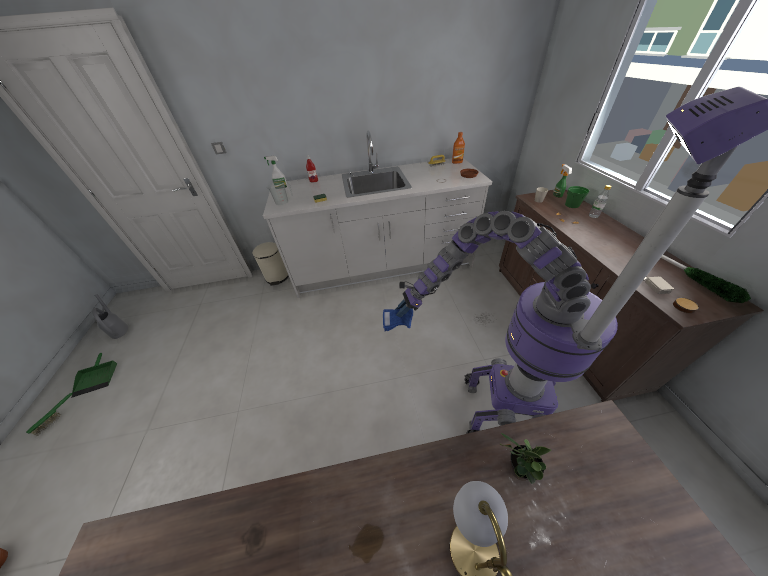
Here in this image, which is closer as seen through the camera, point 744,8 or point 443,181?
point 744,8

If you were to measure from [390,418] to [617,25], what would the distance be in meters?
2.806

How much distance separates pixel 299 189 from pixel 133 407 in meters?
2.046

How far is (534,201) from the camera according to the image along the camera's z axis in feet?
7.015

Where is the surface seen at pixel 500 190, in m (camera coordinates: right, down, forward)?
(1.260, -1.054, 2.973)

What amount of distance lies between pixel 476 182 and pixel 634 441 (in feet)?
6.116

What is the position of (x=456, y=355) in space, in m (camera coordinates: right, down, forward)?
(0.555, 0.517, 2.105)

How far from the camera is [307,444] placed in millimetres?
1718

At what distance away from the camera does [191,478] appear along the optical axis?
1.626 metres

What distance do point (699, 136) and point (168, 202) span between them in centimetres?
306.3

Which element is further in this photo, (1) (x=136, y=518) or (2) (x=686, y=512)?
(1) (x=136, y=518)

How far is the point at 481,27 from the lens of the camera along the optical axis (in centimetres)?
203.4

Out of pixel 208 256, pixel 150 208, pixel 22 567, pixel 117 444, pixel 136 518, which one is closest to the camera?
pixel 136 518

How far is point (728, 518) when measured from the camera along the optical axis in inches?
52.93

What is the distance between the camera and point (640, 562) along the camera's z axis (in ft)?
2.456

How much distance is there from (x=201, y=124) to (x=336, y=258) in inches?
56.47

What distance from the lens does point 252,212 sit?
263.4cm

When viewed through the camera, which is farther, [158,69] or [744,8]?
[158,69]

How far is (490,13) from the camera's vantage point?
78.40 inches

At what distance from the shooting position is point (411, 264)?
8.771ft

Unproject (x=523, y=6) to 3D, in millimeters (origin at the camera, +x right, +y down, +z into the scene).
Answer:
(1015, -2047, 1999)

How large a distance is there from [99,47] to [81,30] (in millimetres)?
89

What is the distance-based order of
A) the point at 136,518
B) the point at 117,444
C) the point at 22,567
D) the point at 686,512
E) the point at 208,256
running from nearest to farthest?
the point at 686,512 → the point at 136,518 → the point at 22,567 → the point at 117,444 → the point at 208,256
